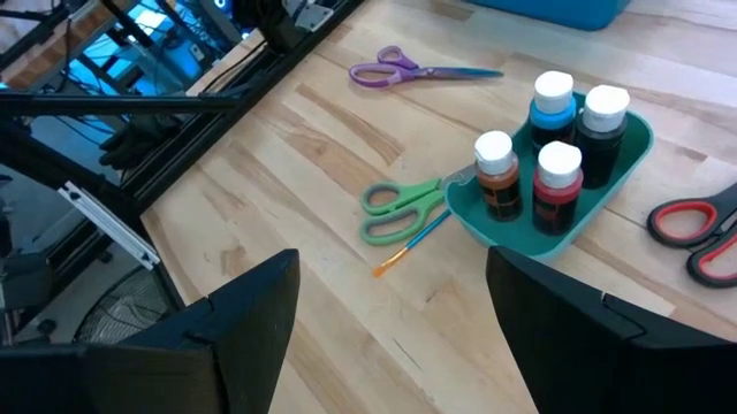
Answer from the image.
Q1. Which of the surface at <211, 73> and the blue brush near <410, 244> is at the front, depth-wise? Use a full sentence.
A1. Comparing the surface at <211, 73> with the blue brush near <410, 244>, the nearer to the camera is the blue brush near <410, 244>.

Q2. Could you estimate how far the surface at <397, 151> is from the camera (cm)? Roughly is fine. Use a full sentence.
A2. The camera sees the surface at <397, 151> at a depth of 44 cm.

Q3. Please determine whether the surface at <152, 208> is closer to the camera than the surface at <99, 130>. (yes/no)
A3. Yes

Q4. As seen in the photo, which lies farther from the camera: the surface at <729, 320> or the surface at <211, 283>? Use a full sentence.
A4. Of the surface at <729, 320> and the surface at <211, 283>, the one farther from the camera is the surface at <211, 283>.

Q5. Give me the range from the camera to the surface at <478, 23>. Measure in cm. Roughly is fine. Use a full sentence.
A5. The range from the camera to the surface at <478, 23> is 50 cm.

